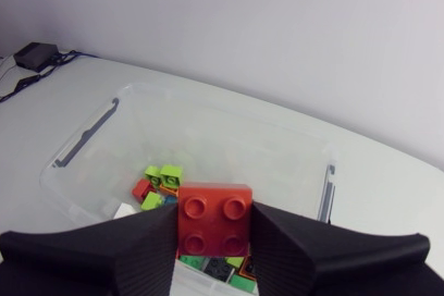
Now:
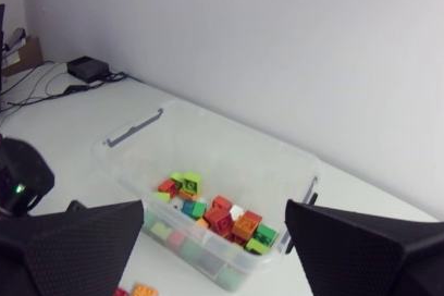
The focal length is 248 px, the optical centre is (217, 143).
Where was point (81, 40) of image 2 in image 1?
[25, 27]
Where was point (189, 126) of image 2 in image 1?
[156, 111]
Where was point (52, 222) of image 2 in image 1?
on the gripper
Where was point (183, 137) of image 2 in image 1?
[151, 125]
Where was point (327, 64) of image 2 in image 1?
[310, 9]
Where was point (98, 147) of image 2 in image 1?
[47, 175]
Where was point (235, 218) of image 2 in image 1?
hidden
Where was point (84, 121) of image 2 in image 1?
[39, 119]
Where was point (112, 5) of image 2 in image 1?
out of view
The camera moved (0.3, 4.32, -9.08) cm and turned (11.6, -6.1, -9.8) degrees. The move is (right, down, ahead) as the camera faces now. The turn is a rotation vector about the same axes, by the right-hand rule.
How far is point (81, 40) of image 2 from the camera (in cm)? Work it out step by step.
Match in image 1: (25, 27)
Lens distortion: too large to triangulate
Estimated depth ≈ 112.6 cm
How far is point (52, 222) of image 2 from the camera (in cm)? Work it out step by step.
Match in image 1: it moves with the camera, so can't triangulate
Estimated depth ≈ 5.0 cm
